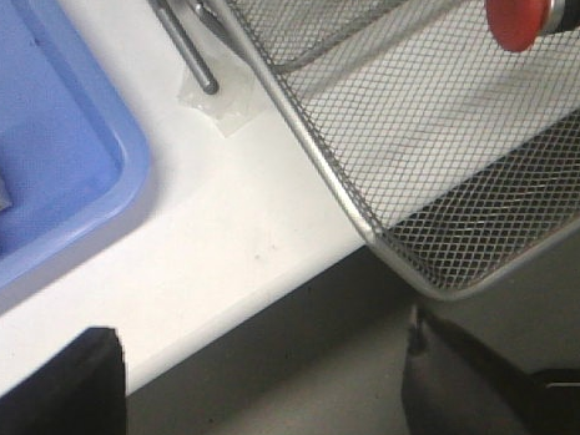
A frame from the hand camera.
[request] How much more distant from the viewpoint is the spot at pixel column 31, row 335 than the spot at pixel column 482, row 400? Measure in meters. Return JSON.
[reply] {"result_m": 0.244}
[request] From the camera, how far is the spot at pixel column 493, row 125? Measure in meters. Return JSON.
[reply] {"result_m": 0.355}
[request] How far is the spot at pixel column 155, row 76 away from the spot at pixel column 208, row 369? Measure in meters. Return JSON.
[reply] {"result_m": 0.825}
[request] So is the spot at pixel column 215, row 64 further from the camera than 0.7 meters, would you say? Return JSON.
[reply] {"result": false}
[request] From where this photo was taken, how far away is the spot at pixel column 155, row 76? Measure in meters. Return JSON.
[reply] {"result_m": 0.367}
